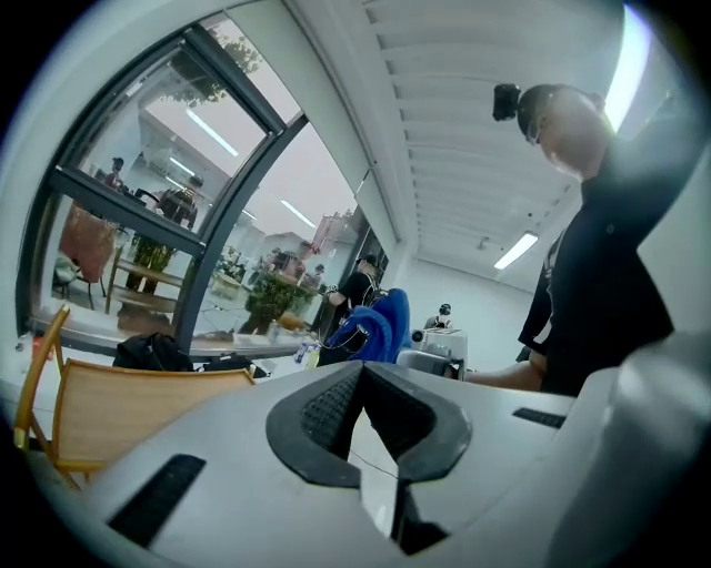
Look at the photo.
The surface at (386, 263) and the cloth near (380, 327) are 2.911 m apart.
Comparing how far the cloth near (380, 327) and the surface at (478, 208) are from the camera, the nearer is the cloth near (380, 327).
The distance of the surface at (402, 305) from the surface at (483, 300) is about 3.822 m.
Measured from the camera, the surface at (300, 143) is 0.939 m away.
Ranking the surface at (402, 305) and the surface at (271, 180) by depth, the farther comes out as the surface at (271, 180).
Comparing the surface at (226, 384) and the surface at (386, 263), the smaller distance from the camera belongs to the surface at (226, 384).
